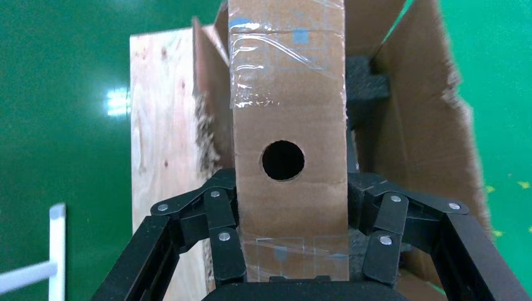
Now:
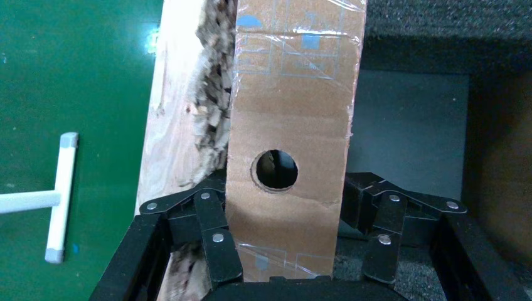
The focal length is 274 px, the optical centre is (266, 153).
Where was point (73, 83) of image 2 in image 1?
[54, 160]
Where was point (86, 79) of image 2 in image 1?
[66, 155]
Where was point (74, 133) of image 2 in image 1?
[62, 204]
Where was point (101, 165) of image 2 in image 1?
[92, 228]
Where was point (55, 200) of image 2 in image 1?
[51, 269]
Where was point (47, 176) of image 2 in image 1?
[40, 249]
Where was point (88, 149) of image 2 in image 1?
[77, 216]
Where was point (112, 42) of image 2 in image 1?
[86, 118]
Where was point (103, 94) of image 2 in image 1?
[84, 164]
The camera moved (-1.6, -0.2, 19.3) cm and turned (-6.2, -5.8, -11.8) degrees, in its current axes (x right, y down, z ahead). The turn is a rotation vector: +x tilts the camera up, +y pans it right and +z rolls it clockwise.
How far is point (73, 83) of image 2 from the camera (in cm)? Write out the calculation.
Match in image 1: (54, 160)
Lens distortion: small
Corrected for the turn = (54, 160) rotated by (6.2, 5.8, 11.8) degrees = (99, 93)
Parallax in x = 99 - 73 = 26 px
Pixels from centre = 99 - 266 = -167 px
Depth = (focal length * move right - pixels from centre * move ahead) / parallax = (274 * (-1.6) - (-167) * 19.3) / 26 = (-438.4 - (-3223.1)) / 26 = 2784.7 / 26 = 107.1 cm
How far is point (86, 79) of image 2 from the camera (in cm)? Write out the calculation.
Match in image 1: (66, 155)
Lens distortion: small
Corrected for the turn = (66, 155) rotated by (6.2, 5.8, 11.8) degrees = (110, 90)
Parallax in x = 110 - 86 = 24 px
Pixels from centre = 110 - 266 = -156 px
Depth = (focal length * move right - pixels from centre * move ahead) / parallax = (274 * (-1.6) - (-156) * 19.3) / 24 = (-438.4 - (-3010.8)) / 24 = 2572.4 / 24 = 107.2 cm
